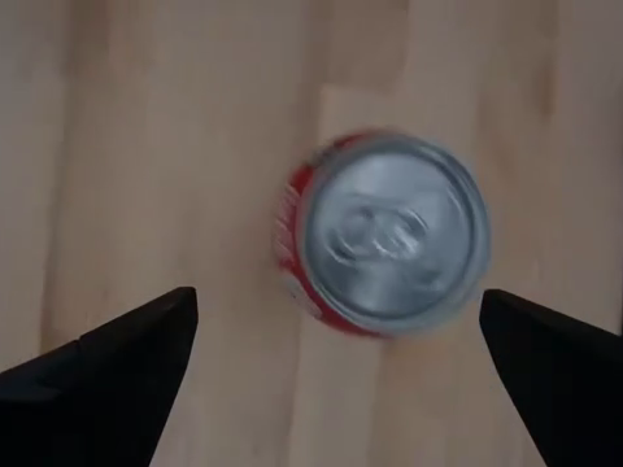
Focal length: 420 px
depth of point column 153, row 64
(Unit: centimetres)
22.9
Quick one: depth of point column 474, row 152 in centimetres?
24.8
what is distance of point column 82, row 370 to the camera
(Unit: centimetres)
6.2
Need depth of point column 351, row 424 from the camera. (Unit: centimetres)
23.6
Range to point column 238, row 428 in centimetres?
23.0
From the viewpoint of this shot, is point column 103, row 110 under 10 cm away?
no
Calculate the distance from point column 351, row 424 to point column 103, row 110. (Unit: centimetres)
22.2
